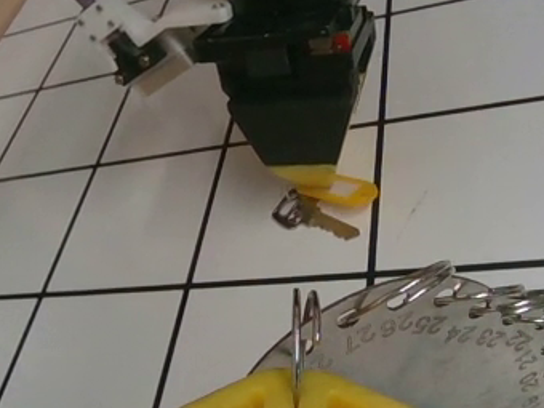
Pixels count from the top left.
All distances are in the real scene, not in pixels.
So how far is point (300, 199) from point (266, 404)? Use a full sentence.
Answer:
Between point (300, 199) and point (266, 404), the distance is 0.266 m.
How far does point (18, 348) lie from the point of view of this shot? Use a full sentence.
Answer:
The photo places point (18, 348) at a depth of 0.361 m.
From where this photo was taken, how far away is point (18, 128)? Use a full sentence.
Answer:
By my estimate, point (18, 128) is 0.506 m from the camera.
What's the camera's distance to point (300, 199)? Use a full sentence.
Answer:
The distance from the camera to point (300, 199) comes out to 0.346 m.
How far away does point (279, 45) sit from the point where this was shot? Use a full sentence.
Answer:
From where the picture was taken, point (279, 45) is about 0.253 m away.
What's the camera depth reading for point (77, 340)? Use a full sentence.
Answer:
The estimated depth of point (77, 340) from the camera is 0.347 m.
